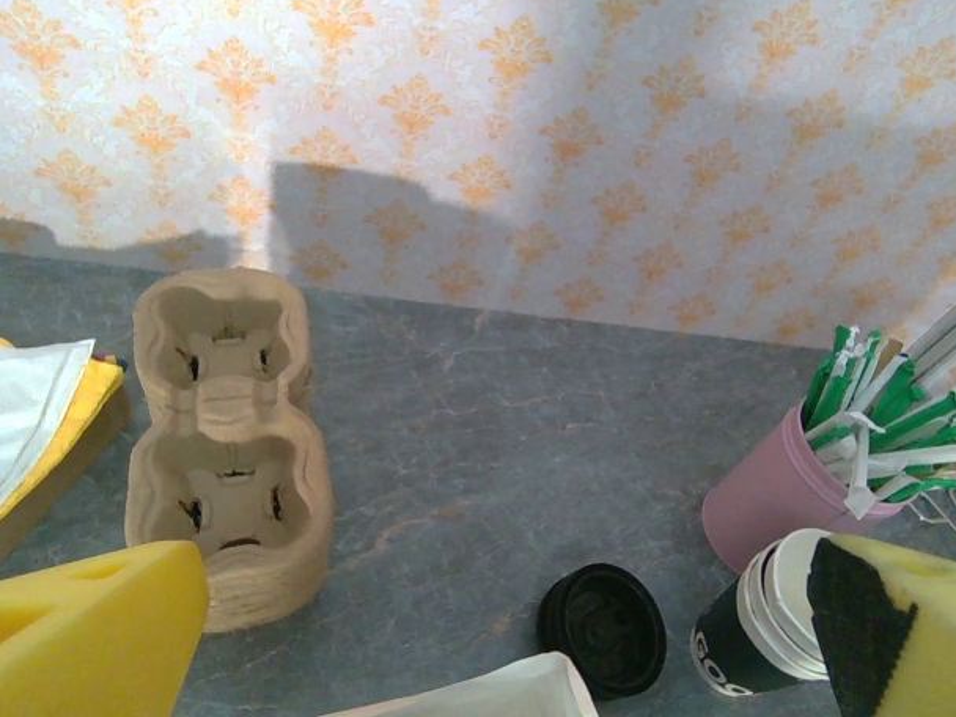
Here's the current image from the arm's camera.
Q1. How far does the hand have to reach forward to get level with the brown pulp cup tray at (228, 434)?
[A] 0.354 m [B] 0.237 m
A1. [B]

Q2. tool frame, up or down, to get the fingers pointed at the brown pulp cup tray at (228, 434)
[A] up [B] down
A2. [B]

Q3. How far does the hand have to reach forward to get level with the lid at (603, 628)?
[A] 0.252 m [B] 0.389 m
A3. [A]

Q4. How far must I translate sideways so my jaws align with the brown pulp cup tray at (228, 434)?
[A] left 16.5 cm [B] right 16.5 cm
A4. [A]

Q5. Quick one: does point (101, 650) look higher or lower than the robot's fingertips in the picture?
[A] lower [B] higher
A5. [A]

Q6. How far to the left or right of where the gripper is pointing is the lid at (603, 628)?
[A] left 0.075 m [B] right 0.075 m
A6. [B]

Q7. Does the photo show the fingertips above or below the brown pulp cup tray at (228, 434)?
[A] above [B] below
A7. [B]

